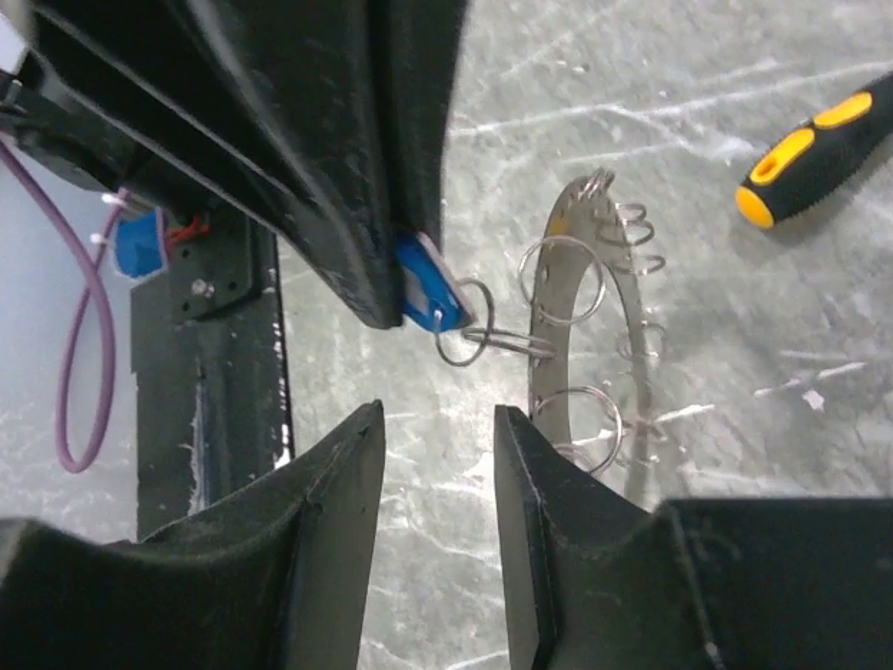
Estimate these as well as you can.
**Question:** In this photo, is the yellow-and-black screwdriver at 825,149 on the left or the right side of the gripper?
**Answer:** Right

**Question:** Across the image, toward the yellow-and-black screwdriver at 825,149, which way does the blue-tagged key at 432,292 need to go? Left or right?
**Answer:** Right

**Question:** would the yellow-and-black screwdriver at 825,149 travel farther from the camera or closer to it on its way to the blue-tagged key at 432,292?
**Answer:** Closer

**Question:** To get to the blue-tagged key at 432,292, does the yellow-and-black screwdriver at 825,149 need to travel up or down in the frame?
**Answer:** Down

